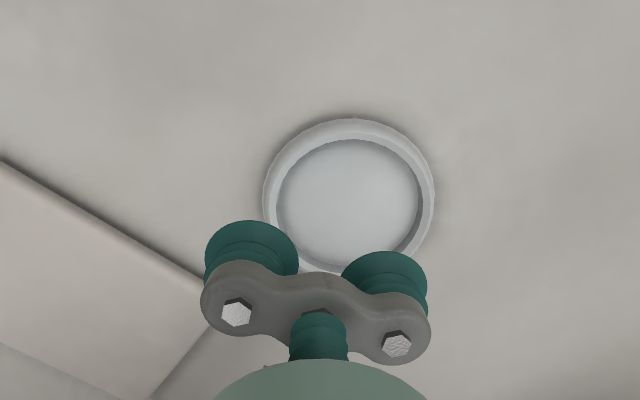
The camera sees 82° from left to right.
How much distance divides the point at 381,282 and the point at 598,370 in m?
0.381

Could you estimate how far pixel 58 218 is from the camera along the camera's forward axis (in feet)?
0.900

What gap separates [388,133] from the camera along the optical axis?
0.831 ft

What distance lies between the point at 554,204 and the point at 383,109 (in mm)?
160

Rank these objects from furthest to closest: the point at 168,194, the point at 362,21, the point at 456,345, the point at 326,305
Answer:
the point at 456,345, the point at 168,194, the point at 362,21, the point at 326,305

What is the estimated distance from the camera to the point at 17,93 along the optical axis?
0.257 meters

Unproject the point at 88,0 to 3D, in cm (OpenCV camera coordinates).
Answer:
(-14.9, -12.8, 23.5)

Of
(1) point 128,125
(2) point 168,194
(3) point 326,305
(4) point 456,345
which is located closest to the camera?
(3) point 326,305

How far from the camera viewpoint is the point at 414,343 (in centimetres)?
11.1

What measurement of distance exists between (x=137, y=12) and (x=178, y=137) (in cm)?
8.4

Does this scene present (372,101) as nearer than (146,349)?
Yes

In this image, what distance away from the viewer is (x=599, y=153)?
0.906 feet

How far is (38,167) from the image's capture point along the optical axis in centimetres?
27.8

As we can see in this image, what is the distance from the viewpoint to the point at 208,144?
0.892 feet

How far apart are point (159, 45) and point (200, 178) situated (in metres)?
0.096

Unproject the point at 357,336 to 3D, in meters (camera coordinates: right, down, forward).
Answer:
(0.011, 0.041, 0.110)

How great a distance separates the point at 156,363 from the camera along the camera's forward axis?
330 mm

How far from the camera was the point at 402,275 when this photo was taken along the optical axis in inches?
4.81

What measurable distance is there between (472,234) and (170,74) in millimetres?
261

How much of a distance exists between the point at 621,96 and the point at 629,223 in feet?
0.353

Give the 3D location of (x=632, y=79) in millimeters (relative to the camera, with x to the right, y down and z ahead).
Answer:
(218, -84, 256)

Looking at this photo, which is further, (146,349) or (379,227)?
(146,349)

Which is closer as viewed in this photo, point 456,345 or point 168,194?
point 168,194
